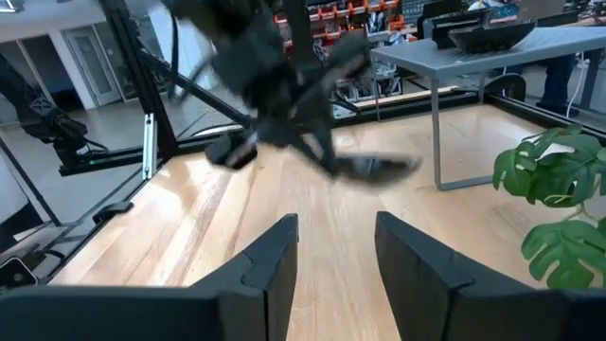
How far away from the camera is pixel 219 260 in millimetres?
342

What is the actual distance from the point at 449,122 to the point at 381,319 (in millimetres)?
465

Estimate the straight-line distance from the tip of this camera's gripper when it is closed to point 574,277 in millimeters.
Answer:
192

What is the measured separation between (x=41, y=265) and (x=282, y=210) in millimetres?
308

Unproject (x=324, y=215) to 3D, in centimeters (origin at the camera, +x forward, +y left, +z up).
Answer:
(38.7, -2.5, -5.4)

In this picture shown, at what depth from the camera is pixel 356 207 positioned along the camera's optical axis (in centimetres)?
38.9

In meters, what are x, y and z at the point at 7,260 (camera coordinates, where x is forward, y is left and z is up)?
(0.325, 0.317, -0.094)

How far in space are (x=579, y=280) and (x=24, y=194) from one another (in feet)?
9.630

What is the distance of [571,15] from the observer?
6.807ft

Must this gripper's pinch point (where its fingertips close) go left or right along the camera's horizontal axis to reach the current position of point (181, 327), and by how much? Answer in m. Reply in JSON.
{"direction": "left", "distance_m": 0.025}

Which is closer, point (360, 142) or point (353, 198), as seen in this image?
point (353, 198)

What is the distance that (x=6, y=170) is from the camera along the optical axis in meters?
2.117

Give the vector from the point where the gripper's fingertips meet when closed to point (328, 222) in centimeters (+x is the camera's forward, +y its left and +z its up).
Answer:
(26.4, -1.8, -4.1)

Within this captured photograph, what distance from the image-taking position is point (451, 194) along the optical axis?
378mm

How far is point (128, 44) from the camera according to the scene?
594 millimetres

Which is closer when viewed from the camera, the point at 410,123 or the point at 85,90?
the point at 410,123

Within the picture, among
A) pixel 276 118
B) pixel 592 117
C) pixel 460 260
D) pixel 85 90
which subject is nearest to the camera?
pixel 460 260

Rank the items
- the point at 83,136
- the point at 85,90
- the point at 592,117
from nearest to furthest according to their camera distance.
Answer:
the point at 83,136 → the point at 592,117 → the point at 85,90

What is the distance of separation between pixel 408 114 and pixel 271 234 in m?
0.655

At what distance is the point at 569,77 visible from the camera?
7.960ft

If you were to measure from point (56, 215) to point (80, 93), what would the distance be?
256.6 centimetres

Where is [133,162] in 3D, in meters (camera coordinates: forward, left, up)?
(0.709, 0.398, 0.024)

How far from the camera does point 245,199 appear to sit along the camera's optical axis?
462mm

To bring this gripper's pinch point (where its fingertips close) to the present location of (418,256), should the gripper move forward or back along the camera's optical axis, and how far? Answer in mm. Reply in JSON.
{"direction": "back", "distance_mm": 37}

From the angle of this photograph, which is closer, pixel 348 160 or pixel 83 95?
pixel 348 160

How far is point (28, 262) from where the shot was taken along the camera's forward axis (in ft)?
1.169

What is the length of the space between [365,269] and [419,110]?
48.3 centimetres
